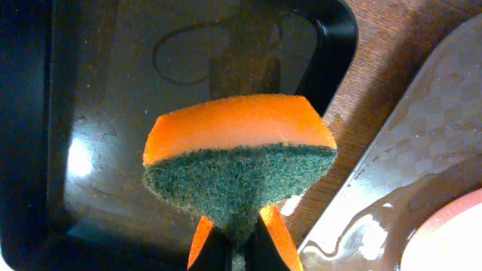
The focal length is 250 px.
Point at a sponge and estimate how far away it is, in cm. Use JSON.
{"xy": [239, 150], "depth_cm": 6.1}
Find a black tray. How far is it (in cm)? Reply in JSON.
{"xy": [57, 238], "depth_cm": 23.5}
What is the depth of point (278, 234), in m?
0.095
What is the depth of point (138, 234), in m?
0.238
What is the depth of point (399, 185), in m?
0.210
